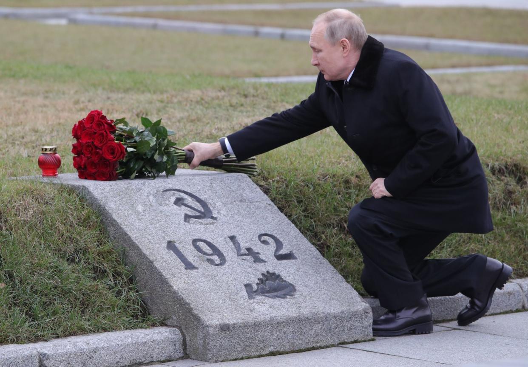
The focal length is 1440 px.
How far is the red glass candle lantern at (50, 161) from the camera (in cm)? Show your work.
Endpoints: (49, 145), (49, 176)
True size ~ 17.3 cm
Apparent size = 176 - 145 = 31 px
Distance from the camera = focal length * true size / apparent size = 1440 * 17.3 / 31 = 803.6 cm
